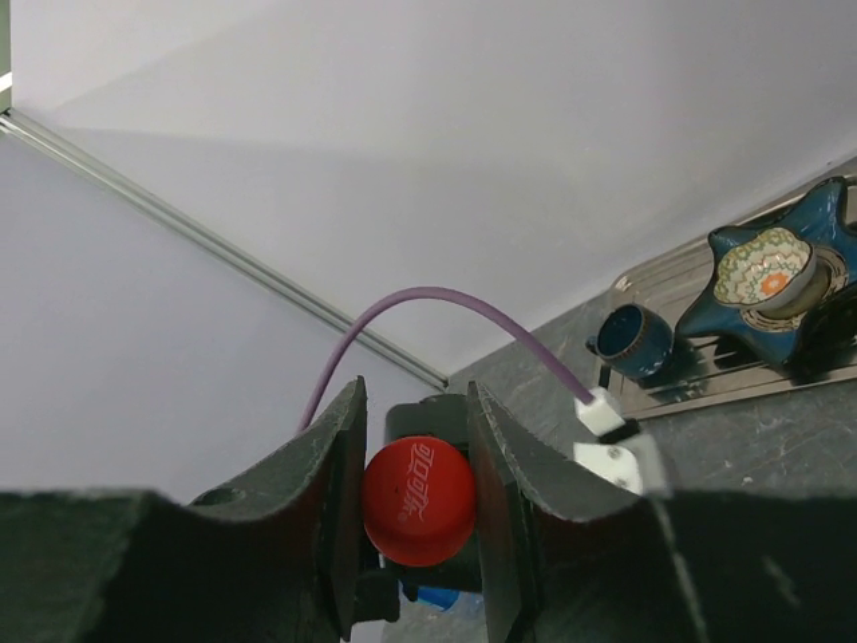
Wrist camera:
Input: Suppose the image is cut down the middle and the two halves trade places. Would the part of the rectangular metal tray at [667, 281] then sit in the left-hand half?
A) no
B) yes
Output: B)
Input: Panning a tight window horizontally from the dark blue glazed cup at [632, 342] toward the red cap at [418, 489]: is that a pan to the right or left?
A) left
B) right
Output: A)
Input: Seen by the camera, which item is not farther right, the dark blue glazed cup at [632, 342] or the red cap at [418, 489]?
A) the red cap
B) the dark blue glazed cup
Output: A)
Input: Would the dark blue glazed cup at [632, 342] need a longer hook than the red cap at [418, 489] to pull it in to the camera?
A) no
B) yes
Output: B)
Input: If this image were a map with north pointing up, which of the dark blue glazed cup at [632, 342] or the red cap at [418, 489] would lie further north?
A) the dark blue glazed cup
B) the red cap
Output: A)
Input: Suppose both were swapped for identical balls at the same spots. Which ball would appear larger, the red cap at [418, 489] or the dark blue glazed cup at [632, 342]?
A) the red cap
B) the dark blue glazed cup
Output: A)
